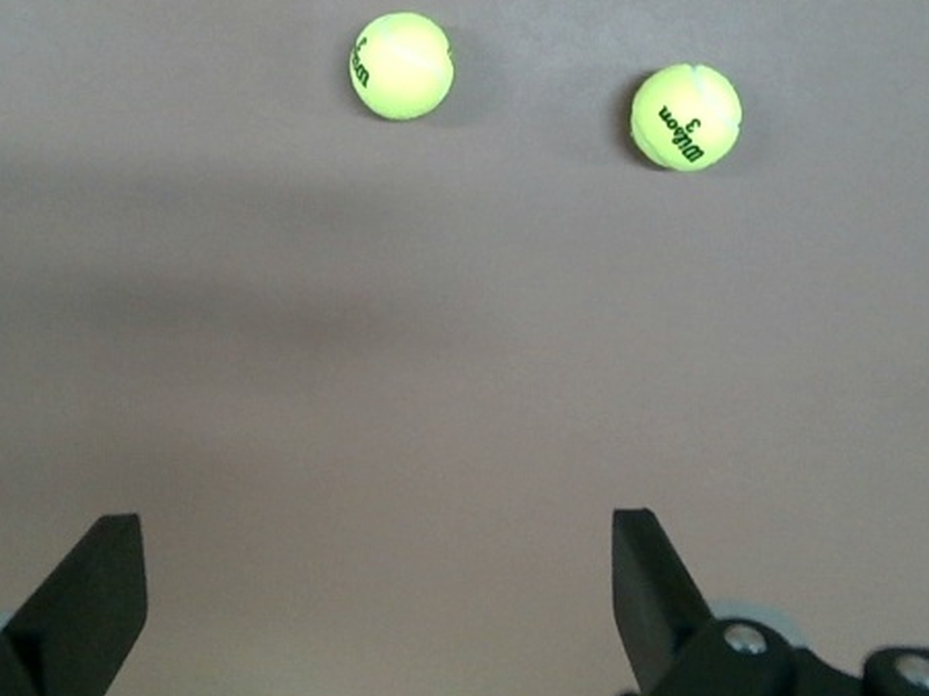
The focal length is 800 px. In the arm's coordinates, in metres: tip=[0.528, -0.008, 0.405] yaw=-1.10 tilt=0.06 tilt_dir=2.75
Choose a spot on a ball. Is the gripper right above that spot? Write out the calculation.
Ball: pixel (400, 68)
Where the gripper would land: (436, 231)
Error right in the picture ≈ -0.019 m
Error up in the picture ≈ 0.110 m
Picture right, in the arm's axes = (cos(yaw), sin(yaw)) = (cos(-1.10), sin(-1.10)) = (0.454, -0.891)
Picture up, in the arm's axes = (-sin(yaw), cos(yaw)) = (0.891, 0.454)
Move = error right · picture right + error up · picture up = -0.019 · (0.454, -0.891) + 0.110 · (0.891, 0.454) = (0.089, 0.067) m
Target = tip + move = (0.528, -0.008) + (0.089, 0.067) = (0.617, 0.059) m
Length of the move = √(0.089² + 0.067²) = 0.111 m
Lined up (within 0.02 m)? 0.111 ≥ 0.02, so no
